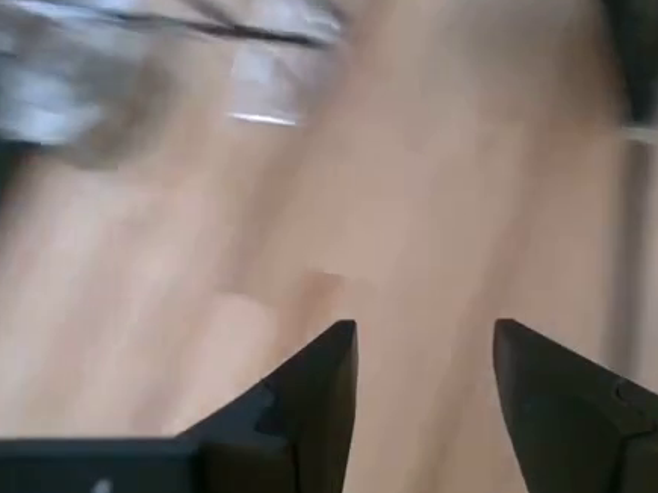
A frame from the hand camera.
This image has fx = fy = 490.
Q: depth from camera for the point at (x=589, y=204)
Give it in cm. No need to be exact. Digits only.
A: 17
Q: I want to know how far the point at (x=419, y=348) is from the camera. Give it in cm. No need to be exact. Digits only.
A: 19
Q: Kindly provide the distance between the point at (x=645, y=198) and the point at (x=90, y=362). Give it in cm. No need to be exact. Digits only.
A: 29
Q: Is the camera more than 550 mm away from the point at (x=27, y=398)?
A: Nope
